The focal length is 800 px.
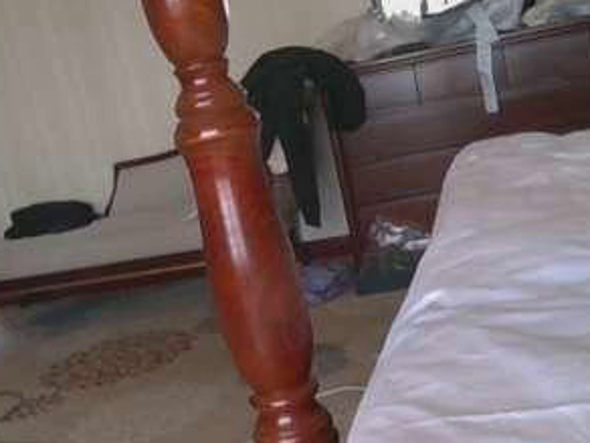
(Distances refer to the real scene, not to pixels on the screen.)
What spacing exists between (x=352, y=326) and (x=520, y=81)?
1224 mm

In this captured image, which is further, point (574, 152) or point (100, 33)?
point (100, 33)

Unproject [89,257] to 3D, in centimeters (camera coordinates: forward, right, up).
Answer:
(350.2, -87.2, -16.2)

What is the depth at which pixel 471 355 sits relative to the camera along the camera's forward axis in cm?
59.0

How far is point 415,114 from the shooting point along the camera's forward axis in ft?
10.869

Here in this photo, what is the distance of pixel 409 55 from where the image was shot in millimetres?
3268

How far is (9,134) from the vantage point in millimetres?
4300

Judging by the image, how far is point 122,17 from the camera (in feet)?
13.222

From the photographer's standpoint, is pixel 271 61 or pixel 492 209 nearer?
pixel 492 209

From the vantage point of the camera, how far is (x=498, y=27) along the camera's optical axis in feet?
10.461

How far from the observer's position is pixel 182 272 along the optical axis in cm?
345.3

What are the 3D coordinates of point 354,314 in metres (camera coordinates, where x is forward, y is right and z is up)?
(2.929, 0.224, -0.346)

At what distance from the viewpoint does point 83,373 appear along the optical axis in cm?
293.3

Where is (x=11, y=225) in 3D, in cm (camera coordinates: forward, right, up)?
(440.0, -150.4, -3.1)

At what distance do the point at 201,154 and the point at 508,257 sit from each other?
0.340 meters

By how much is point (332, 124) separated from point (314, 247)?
0.792 m

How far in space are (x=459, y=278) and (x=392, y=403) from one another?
12.07 inches

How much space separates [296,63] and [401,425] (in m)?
2.767

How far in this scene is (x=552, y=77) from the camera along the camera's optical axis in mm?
3150

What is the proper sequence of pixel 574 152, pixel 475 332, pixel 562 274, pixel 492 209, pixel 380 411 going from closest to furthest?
pixel 380 411
pixel 475 332
pixel 562 274
pixel 492 209
pixel 574 152

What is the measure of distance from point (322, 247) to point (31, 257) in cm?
132.5

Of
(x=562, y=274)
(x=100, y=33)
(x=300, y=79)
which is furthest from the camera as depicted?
(x=100, y=33)
